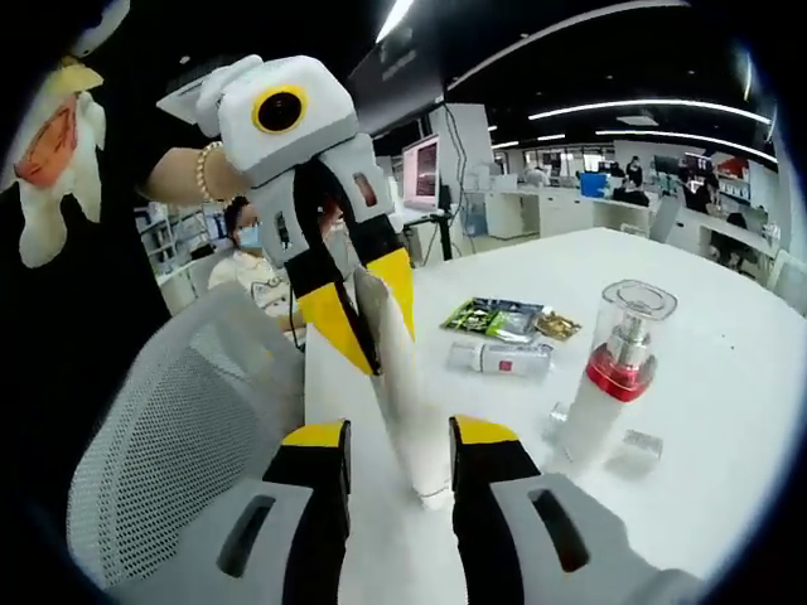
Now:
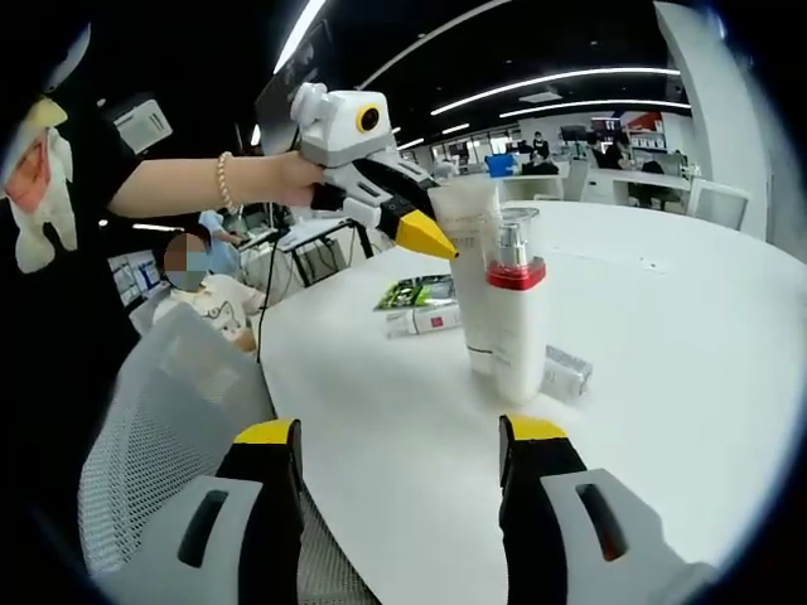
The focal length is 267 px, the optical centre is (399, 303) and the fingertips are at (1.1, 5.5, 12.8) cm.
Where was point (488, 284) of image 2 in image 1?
[585, 373]
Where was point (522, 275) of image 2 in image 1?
[628, 378]
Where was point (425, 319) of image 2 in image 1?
[493, 358]
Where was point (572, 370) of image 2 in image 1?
[644, 450]
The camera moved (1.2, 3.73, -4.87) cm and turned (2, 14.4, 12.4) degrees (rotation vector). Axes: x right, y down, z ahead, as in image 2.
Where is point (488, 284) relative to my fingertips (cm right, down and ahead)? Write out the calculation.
Match in image 1: (585, 373)
Lens distortion: too large to triangulate
Depth by eye ~ 18.4 cm
Right of the camera ~ 6.4 cm
Down from the camera ~ -1.4 cm
From the fingertips = (right, down, depth) - fingertips = (6.4, -1.4, 18.4) - (1.1, 5.5, 12.8) = (5.3, -6.9, 5.6) cm
Would closing now pinch that exact spot? no
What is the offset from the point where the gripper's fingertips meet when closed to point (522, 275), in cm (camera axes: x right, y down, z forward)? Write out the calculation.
Match in image 1: (628, 378)
Lens distortion: too large to triangulate
Depth by eye ~ 16.1 cm
Right of the camera ~ 8.0 cm
Down from the camera ~ -1.8 cm
From the fingertips = (right, down, depth) - fingertips = (8.0, -1.8, 16.1) - (1.1, 5.5, 12.8) = (6.9, -7.3, 3.3) cm
Would closing now pinch that exact spot? no
